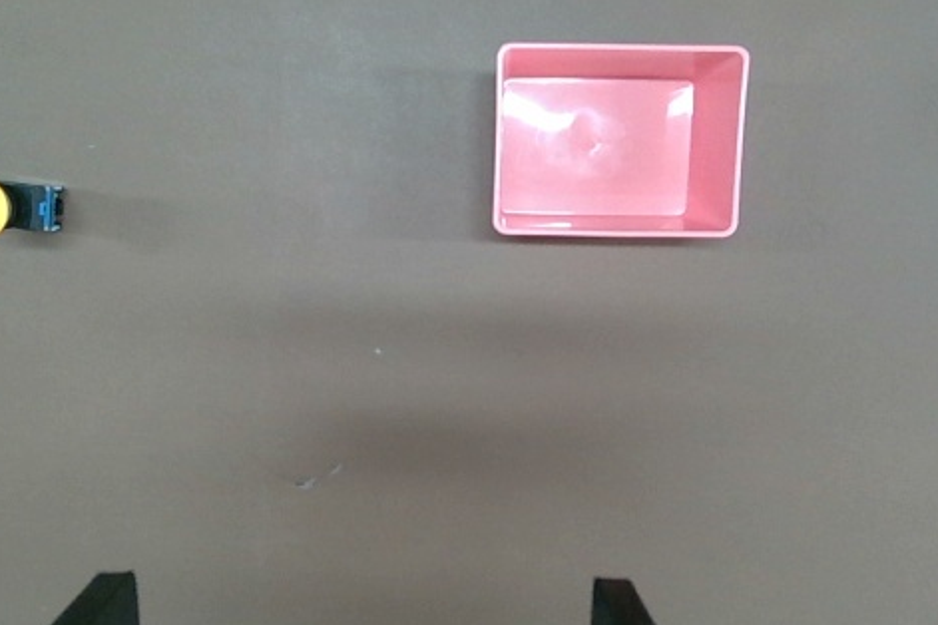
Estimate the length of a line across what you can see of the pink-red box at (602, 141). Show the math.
Actual span ≈ 15.2 cm
Opposite edges: (496, 141), (741, 141)
Apparent span = 741 - 496 = 245 px
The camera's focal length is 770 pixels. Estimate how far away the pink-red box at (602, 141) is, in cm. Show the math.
Depth = focal length * actual span / apparent span = 770 * 15.2 / 245 = 47.8 cm
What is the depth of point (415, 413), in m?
0.546
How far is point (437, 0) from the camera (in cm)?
50.0
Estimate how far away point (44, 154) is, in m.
0.517
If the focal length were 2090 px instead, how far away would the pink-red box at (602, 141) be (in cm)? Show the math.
Depth = focal length * actual span / apparent span = 2090 * 15.2 / 245 = 129.7 cm
